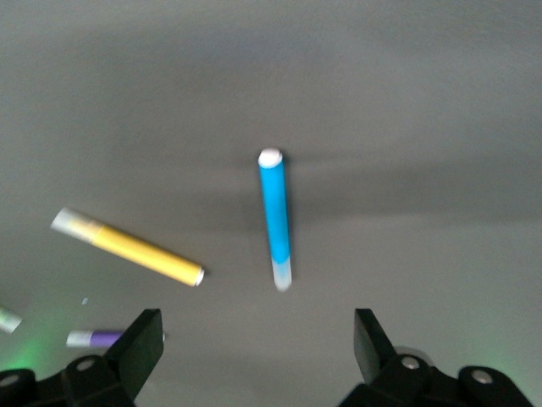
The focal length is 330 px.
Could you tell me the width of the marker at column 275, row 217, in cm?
1.6 cm
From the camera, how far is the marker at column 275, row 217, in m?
0.241 m
